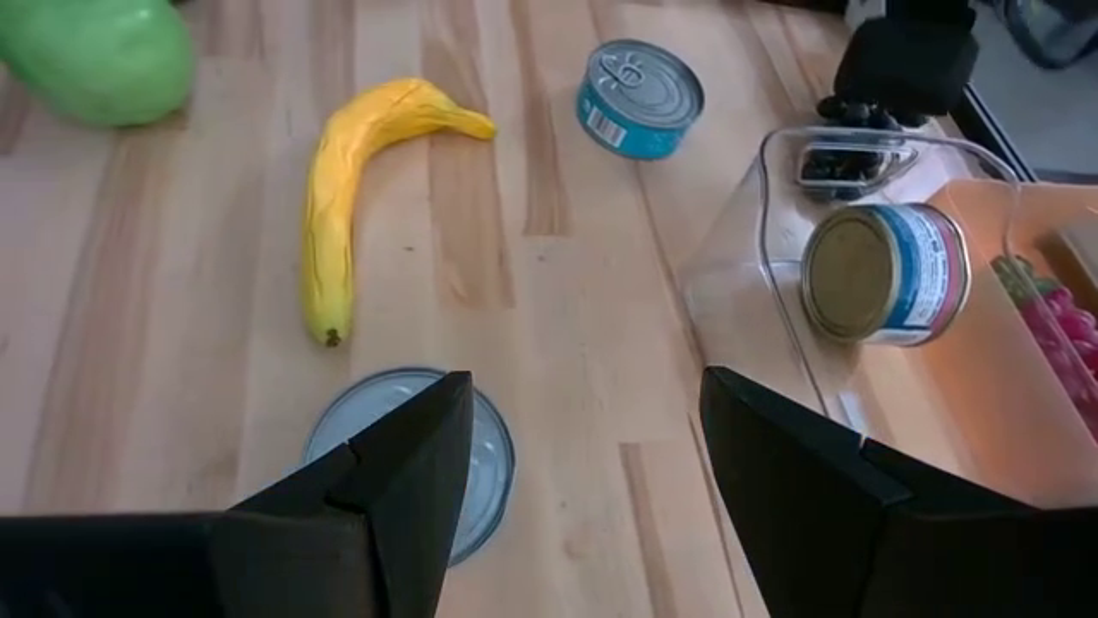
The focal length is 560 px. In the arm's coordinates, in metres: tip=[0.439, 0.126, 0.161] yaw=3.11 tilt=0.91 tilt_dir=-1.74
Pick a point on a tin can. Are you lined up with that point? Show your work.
Tin can: at (488, 467)
Spot straight below the gripper: (501, 534)
Gap right in the picture ≈ -0.010 m
Gap up in the picture ≈ 0.022 m
Picture right, in the arm's axes = (cos(yaw), sin(yaw)) = (cos(3.11), sin(3.11)) = (-1.000, 0.032)
Picture up, in the arm's axes = (-sin(yaw), cos(yaw)) = (-0.032, -1.000)
Move = gap right × picture right + gap up × picture up = -0.010 × (-1.000, 0.032) + 0.022 × (-0.032, -1.000) = (0.009, -0.022) m
Goal = tip + move = (0.439, 0.126) + (0.009, -0.022) = (0.448, 0.104) m
Length of the move = √(0.009² + (-0.022)²) = 0.024 m
Lined up (within 0.02 m)? 0.024 ≥ 0.02, so no
